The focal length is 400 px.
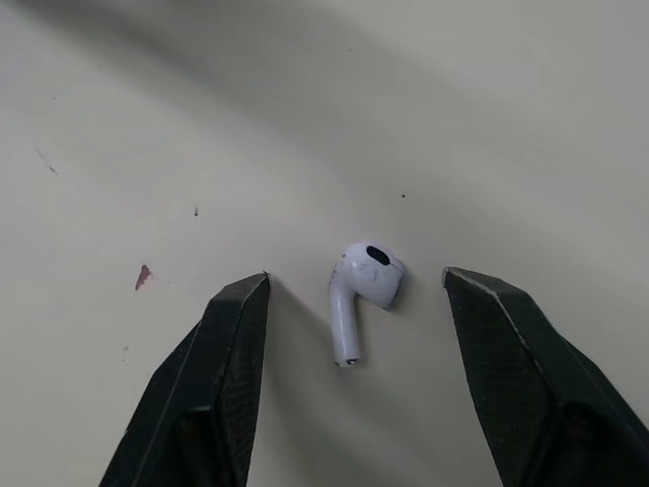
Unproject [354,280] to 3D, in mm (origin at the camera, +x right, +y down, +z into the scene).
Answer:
(7, 9, 98)

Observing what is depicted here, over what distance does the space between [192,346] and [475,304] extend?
57 millimetres

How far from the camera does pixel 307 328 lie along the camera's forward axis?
101mm

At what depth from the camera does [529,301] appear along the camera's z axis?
2.92 inches

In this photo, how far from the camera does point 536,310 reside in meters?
0.072

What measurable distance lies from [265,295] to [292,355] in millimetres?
17

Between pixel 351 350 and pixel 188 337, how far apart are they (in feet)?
0.131

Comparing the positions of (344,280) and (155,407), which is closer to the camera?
(155,407)

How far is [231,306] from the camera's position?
2.97 inches

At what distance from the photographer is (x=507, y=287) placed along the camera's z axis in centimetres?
8.0

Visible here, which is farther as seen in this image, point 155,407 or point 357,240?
point 357,240

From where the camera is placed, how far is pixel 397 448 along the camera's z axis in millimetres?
92

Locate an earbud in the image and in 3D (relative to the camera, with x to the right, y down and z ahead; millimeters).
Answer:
(364, 277), at (9, 8, 98)

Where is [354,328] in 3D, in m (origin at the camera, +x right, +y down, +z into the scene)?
(0.007, 0.020, 0.098)

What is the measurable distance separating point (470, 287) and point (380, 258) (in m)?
0.024

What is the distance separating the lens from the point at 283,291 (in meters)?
0.104

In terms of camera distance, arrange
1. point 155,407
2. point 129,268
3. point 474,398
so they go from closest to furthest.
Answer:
point 155,407, point 474,398, point 129,268

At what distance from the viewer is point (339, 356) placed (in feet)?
0.314
